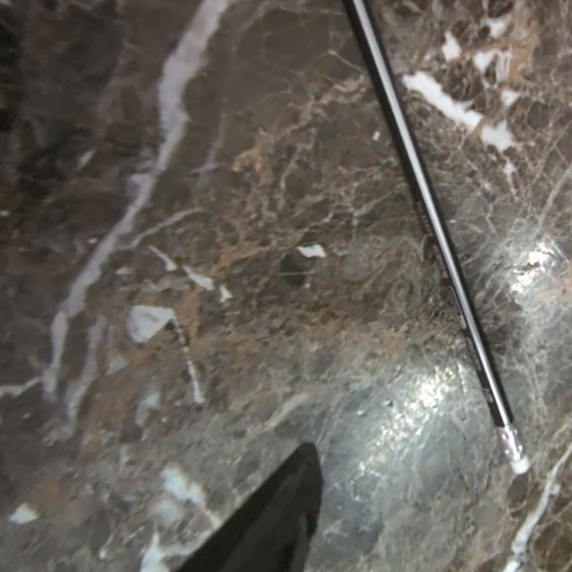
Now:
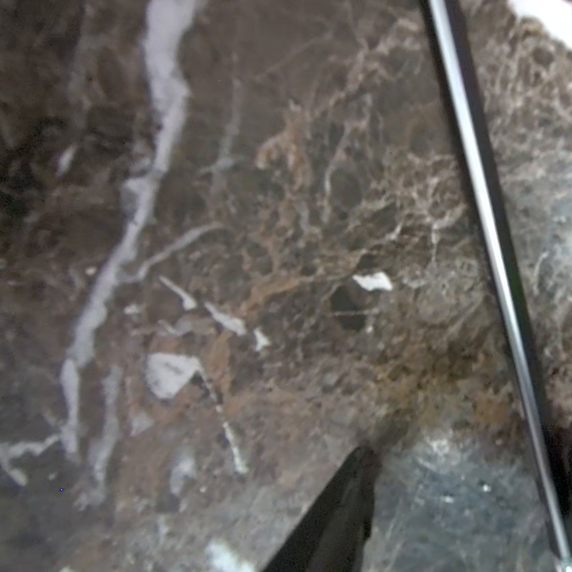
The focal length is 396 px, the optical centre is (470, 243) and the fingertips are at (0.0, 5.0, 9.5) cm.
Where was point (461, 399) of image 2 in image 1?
[372, 336]
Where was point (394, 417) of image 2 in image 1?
[323, 352]
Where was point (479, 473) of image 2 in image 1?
[383, 393]
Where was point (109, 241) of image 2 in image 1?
[111, 218]
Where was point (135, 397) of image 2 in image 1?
[115, 342]
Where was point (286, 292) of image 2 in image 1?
[247, 258]
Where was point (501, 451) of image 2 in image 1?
[399, 374]
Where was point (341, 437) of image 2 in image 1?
[282, 369]
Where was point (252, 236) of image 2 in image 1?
[225, 217]
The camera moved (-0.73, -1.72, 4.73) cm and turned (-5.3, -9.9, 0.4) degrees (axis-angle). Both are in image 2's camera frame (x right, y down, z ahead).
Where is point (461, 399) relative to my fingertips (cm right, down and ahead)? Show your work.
In image 1: (372, 336)
Lens distortion: small
With the camera's turn undone = (372, 336) rotated by (5.3, 9.9, -0.4) degrees = (444, 296)
Disparity in y = 296 - 399 = -103 px
Pixels from centre = 296 - 243 = 53 px
Depth = (focal length · move down - pixels from centre · move ahead) / disparity = (396 · (-1.72) - 53 · 4.73) / (-103) = (-681.12 - 250.69) / (-103) = -931.81 / (-103) = 9.0 cm
Right of the camera ≈ -0.2 cm
Down from the camera ≈ 3.3 cm
From the fingertips = (right, down, depth) - fingertips = (-0.2, 3.3, 9.0) - (0.0, 5.0, 9.5) = (-0.2, -1.7, -0.5) cm
If I closed now, would that point be between the fingertips? maybe
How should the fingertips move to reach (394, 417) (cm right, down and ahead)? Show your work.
In image 1: (323, 352)
Lens distortion: small
With the camera's turn undone = (323, 352) rotated by (5.3, 9.9, -0.4) degrees = (400, 310)
Disparity in y = 310 - 417 = -107 px
Pixels from centre = 310 - 243 = 67 px
Depth = (focal length · move down - pixels from centre · move ahead) / disparity = (396 · (-1.72) - 67 · 4.73) / (-107) = (-681.12 - 316.91) / (-107) = -998.03 / (-107) = 9.3 cm
Right of the camera ≈ -1.8 cm
Down from the camera ≈ 3.9 cm
From the fingertips = (right, down, depth) - fingertips = (-1.8, 3.9, 9.3) - (0.0, 5.0, 9.5) = (-1.8, -1.1, -0.2) cm
If I closed now, would that point be between the fingertips? maybe
